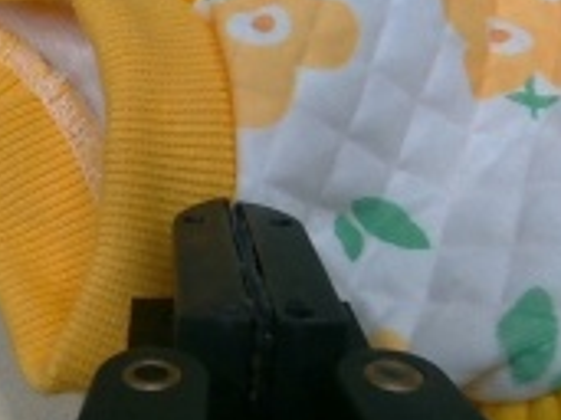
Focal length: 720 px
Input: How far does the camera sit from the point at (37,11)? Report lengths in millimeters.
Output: 103 mm or so.
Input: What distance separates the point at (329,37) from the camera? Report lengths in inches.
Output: That's 3.8 in.
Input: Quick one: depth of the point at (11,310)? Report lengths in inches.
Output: 3.5 in, roughly.
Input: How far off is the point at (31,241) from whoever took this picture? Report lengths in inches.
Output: It's roughly 3.6 in from the lens.
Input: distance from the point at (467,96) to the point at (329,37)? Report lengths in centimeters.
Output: My estimate is 2.4 cm.
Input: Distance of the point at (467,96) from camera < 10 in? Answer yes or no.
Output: Yes.
